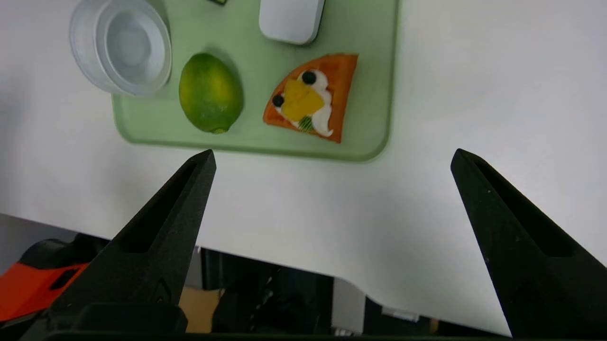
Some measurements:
Give the depth of the spot at pixel (448, 37) relative to the camera. (in centimeters) Answer: About 28.0 cm
the depth at the spot at pixel (387, 258), in centimeters? Answer: About 34.0 cm
I'm trying to tell which is farther from the camera, the spot at pixel (53, 37) or the spot at pixel (569, 183). Answer: The spot at pixel (53, 37)
What is the Euclidean distance between the spot at pixel (592, 281) and the spot at pixel (359, 231), in centimeters? Answer: About 28.4 cm
